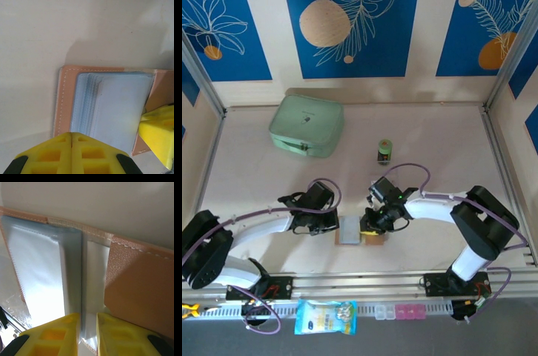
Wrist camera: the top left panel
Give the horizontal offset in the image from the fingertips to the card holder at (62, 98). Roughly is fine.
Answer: 7 mm to the left
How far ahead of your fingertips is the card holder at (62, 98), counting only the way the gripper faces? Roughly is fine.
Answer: 22 mm
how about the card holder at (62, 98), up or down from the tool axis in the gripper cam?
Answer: up
